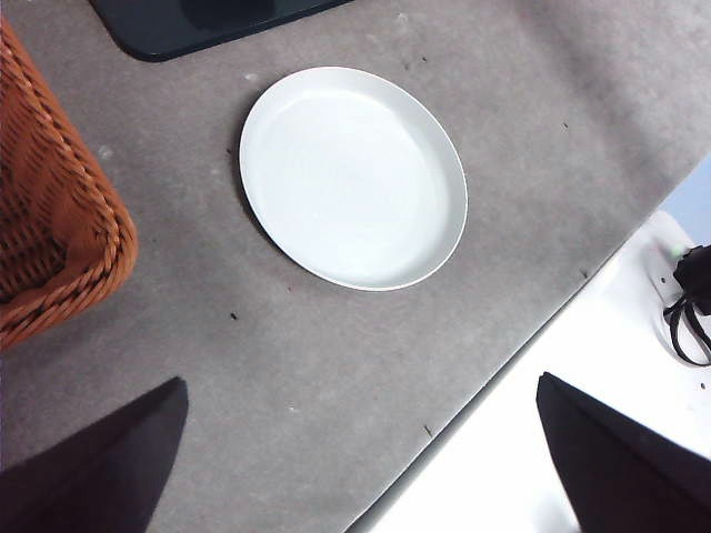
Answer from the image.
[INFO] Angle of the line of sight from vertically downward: 28°
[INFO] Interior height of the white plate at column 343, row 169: 1.3 centimetres
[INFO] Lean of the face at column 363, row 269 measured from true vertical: 81°
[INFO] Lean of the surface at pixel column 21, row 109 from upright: 24°
